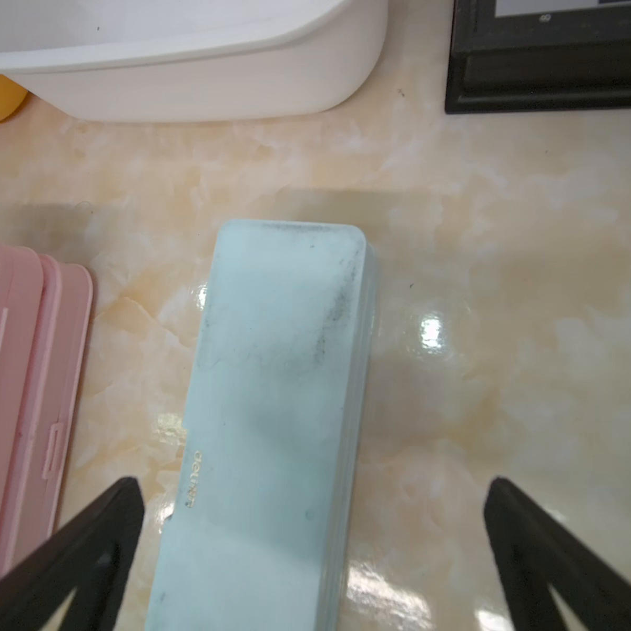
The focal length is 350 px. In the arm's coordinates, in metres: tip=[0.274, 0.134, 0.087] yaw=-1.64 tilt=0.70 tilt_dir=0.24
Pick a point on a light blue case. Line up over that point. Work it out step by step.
Light blue case: pixel (254, 540)
Going straight down, the gripper lands at: (337, 478)
Offset right in the picture ≈ -0.030 m
Offset up in the picture ≈ -0.021 m
Picture right, in the arm's axes = (cos(yaw), sin(yaw)) = (cos(-1.64), sin(-1.64)) = (-0.069, -0.998)
Picture up, in the arm's axes = (-sin(yaw), cos(yaw)) = (0.998, -0.069)
Move = offset right · picture right + offset up · picture up = -0.030 · (-0.069, -0.998) + (-0.021) · (0.998, -0.069) = (-0.019, 0.031) m
New position = tip + move = (0.274, 0.134) + (-0.019, 0.031) = (0.255, 0.165) m
Distance to move = √((-0.019)² + 0.031²) = 0.036 m
Lined up before the move (within 0.02 m)? 0.036 ≥ 0.02, so no
